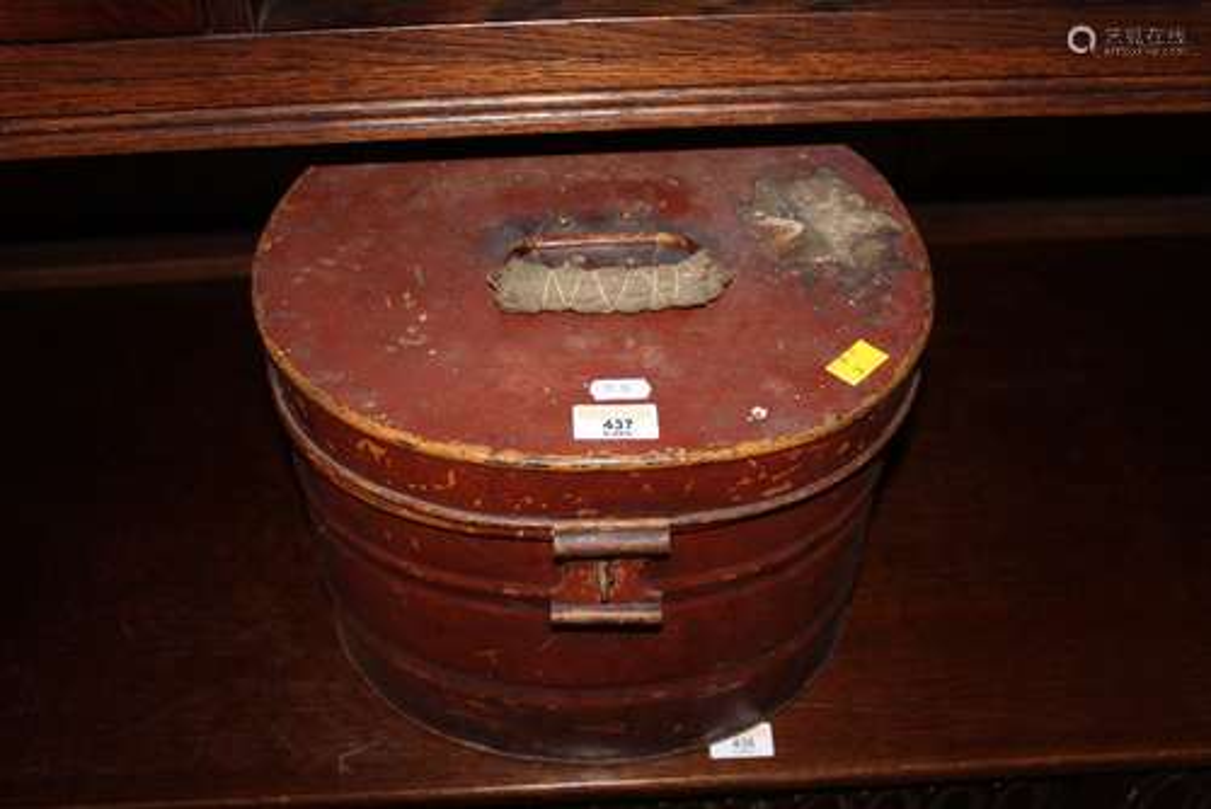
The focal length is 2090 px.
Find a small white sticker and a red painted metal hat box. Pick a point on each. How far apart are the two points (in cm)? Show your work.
Small white sticker: at (616, 422), depth ~ 103.7 cm
Red painted metal hat box: at (594, 429), depth ~ 103.4 cm
Offset in the image plane ~ 1.1 cm
Depth offset = 103.7 - 103.4 = 0.3 cm
Straight-line distance = sqrt(offset in the image plane**2 + depth offset**2) = sqrt(1.1**2 + 0.3**2) = 1.1 cm
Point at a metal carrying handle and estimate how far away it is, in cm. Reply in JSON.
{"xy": [606, 272], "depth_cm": 110.3}
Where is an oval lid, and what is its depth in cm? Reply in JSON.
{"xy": [526, 371], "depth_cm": 107.0}
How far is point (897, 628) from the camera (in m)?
1.257
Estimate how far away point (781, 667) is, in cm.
117.8
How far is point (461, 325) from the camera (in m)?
1.097
